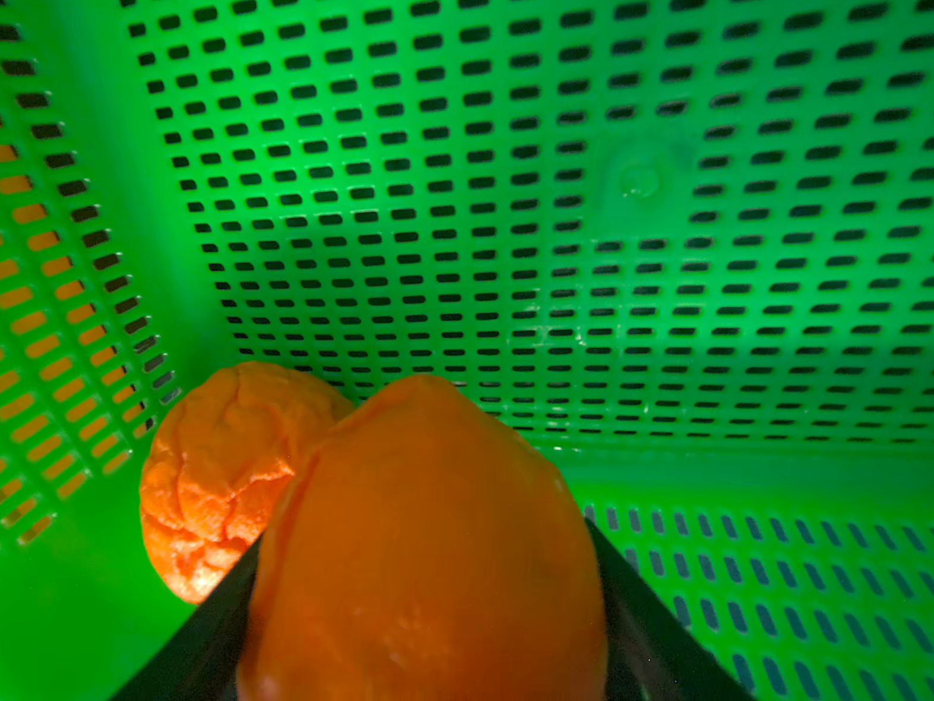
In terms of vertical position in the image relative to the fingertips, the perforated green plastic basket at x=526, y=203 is further up.
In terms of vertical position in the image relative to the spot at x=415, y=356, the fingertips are further down.
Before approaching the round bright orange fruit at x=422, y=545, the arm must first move 0 mm right and 29 mm up.
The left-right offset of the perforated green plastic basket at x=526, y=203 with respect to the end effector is 33 mm right.
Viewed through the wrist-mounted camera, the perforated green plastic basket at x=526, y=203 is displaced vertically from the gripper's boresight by 63 mm up.
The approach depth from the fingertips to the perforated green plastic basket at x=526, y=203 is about 66 mm.
